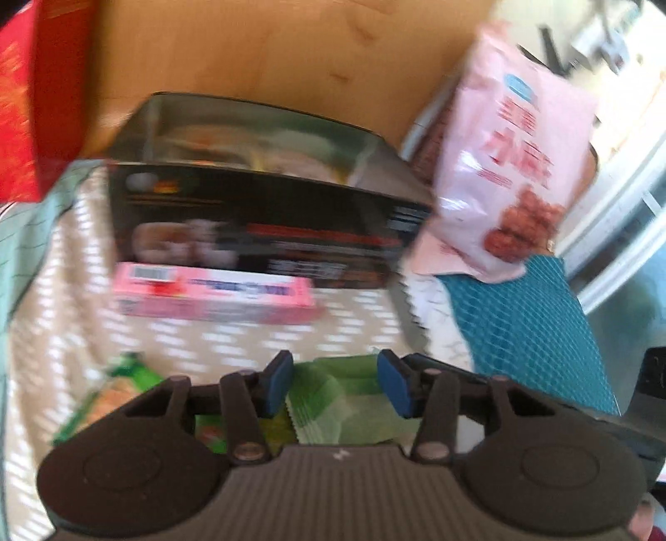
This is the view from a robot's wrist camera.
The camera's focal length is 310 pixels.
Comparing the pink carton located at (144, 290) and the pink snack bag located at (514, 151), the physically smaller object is the pink carton.
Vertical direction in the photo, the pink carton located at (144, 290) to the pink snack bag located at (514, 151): up.
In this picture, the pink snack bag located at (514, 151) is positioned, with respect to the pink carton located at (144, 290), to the right.
